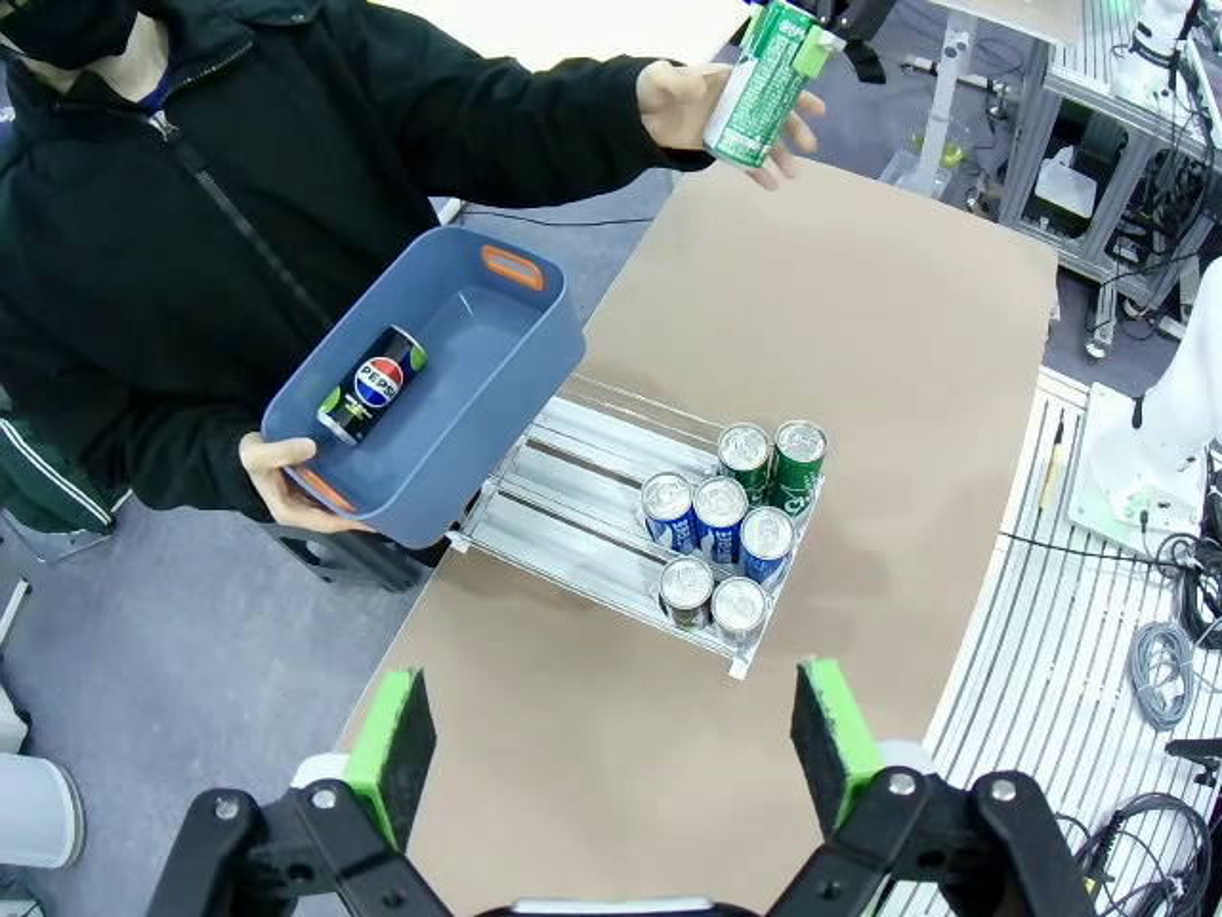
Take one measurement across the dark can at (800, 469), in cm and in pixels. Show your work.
Real span ≈ 4.8 cm
Endpoints: (772, 463), (819, 473)
Span in pixels = √((819 − 772)² + (473 − 463)²) = 48 px
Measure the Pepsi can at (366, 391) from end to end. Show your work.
Real span ≈ 11.9 cm
Endpoints: (333, 432), (411, 338)
Span in pixels = √((411 − 333)² + (432 − 338)²) = 122 px
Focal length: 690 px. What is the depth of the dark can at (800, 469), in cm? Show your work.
Depth = focal length × real span ÷ span in pixels = 690 × 4.8 ÷ 48 = 69.0 cm
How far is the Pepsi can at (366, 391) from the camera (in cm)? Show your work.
Depth = focal length × real span ÷ span in pixels = 690 × 11.9 ÷ 122 = 67.3 cm
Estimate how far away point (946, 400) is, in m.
0.802
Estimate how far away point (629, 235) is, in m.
2.171
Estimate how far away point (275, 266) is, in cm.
61.4
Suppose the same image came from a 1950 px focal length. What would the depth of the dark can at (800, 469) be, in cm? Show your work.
Depth = focal length × real span ÷ span in pixels = 1950 × 4.8 ÷ 48 = 195.0 cm
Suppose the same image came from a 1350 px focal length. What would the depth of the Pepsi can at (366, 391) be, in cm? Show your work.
Depth = focal length × real span ÷ span in pixels = 1350 × 11.9 ÷ 122 = 131.7 cm
